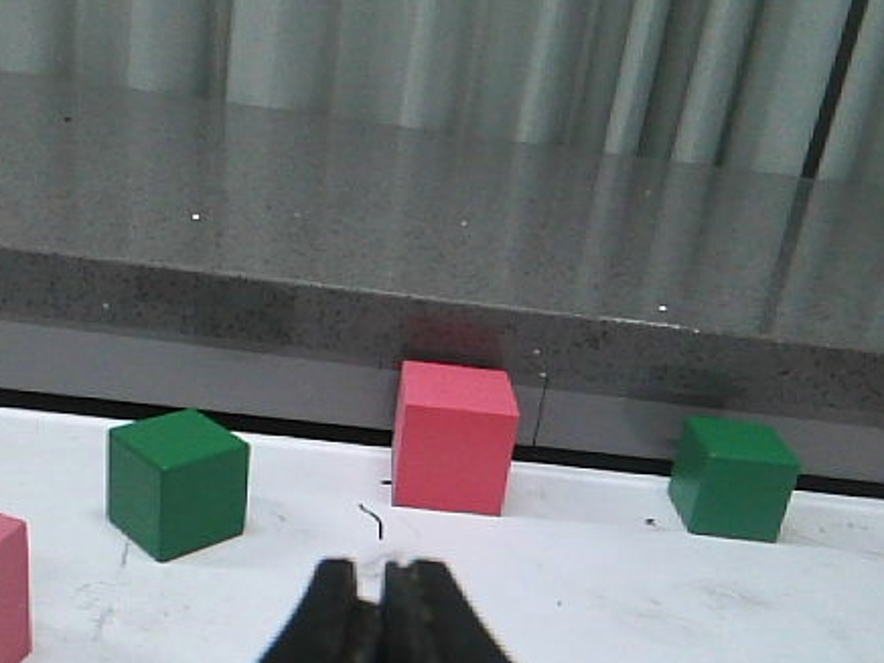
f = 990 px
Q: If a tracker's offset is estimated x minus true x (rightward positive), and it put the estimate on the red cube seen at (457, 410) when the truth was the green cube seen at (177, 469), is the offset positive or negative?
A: positive
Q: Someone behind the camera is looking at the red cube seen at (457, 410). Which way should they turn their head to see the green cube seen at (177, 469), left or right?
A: left
